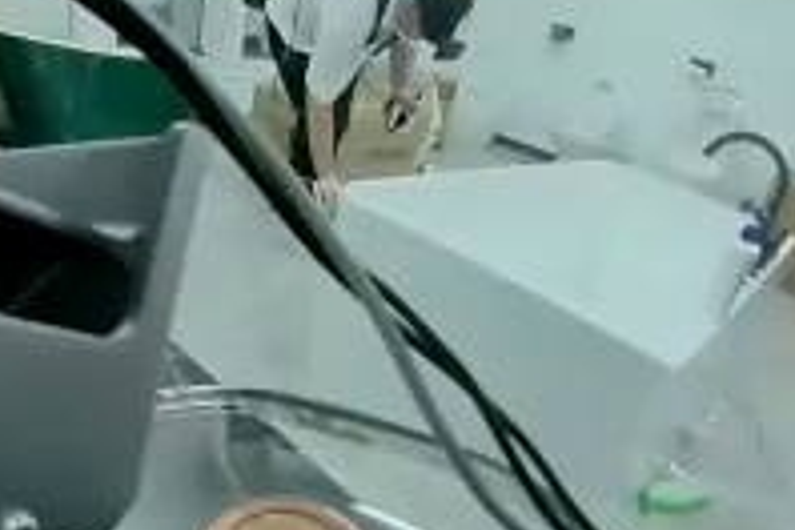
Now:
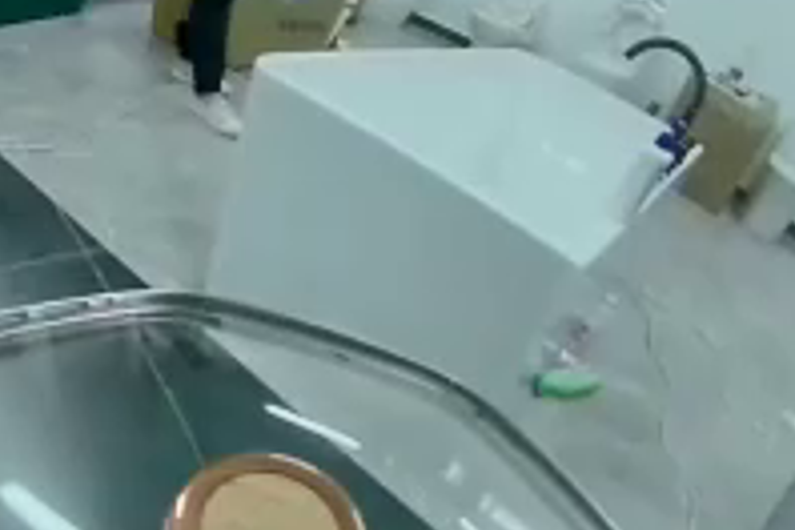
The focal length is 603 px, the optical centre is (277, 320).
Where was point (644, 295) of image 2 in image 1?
[752, 398]
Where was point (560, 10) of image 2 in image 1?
[640, 116]
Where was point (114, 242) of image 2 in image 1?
[211, 367]
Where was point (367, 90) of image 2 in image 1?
[451, 209]
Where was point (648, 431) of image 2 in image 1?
out of view
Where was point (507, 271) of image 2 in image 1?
[600, 379]
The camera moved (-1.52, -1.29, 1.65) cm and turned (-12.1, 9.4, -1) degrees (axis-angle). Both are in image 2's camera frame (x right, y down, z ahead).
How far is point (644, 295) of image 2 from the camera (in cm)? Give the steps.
Same point in image 1: (752, 398)
Lens distortion: too large to triangulate
Depth by eye ≈ 207.6 cm
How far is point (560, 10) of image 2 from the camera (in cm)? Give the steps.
Same point in image 1: (640, 116)
Lens distortion: too large to triangulate
Depth by eye ≈ 385.1 cm
